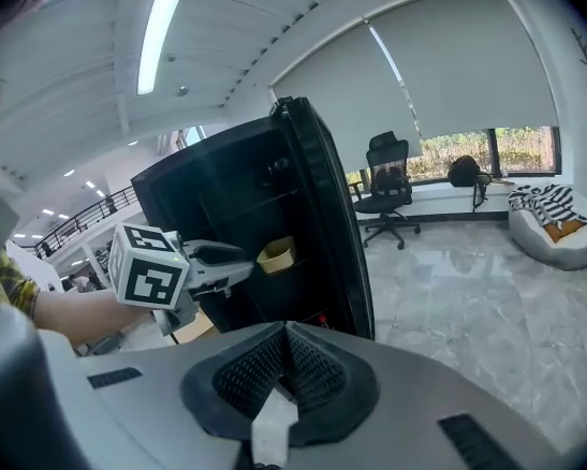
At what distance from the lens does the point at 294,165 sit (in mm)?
347

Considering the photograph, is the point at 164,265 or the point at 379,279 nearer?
the point at 164,265

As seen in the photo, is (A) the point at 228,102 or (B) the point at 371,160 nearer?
(B) the point at 371,160

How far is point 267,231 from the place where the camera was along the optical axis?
0.620 metres

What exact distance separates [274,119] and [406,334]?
3.590 feet

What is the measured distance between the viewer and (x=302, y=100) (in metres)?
0.261

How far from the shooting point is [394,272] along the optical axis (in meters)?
1.182

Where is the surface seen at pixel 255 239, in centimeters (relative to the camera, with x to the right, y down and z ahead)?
(-14.4, 1.8, 61.3)

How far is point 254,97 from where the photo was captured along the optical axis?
2346 millimetres

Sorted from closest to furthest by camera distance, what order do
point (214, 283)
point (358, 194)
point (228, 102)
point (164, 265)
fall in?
1. point (164, 265)
2. point (214, 283)
3. point (358, 194)
4. point (228, 102)

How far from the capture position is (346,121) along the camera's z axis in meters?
1.841

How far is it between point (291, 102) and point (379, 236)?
1.831 m

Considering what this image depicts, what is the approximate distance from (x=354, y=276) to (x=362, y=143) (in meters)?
2.069

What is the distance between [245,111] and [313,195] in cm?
333.1

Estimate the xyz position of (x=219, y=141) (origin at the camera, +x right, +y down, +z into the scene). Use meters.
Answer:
(-0.142, -0.185, 0.279)

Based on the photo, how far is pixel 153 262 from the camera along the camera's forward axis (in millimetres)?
140

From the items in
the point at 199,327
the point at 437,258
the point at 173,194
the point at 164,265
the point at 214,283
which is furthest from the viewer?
the point at 437,258

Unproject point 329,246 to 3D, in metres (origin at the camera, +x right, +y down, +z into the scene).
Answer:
(0.087, 0.026, 0.383)

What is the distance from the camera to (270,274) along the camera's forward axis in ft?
1.583

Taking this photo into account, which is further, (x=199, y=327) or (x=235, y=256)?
(x=199, y=327)

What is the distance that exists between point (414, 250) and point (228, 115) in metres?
3.982

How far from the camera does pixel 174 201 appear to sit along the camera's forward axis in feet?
1.110

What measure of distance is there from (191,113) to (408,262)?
406.4 cm
